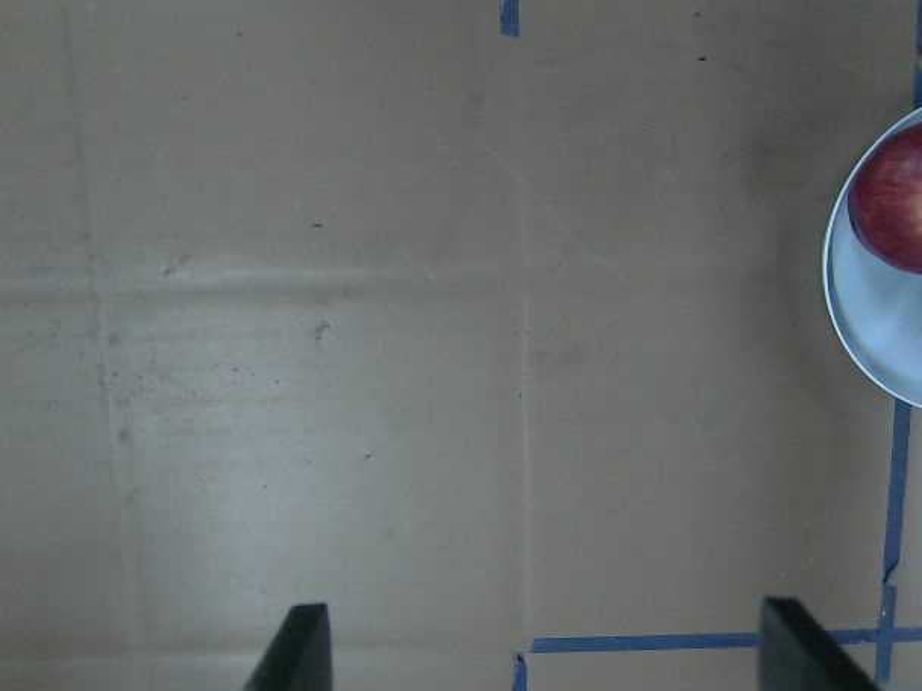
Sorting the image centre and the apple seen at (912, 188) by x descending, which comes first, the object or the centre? the object
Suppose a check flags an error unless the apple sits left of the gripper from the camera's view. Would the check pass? no
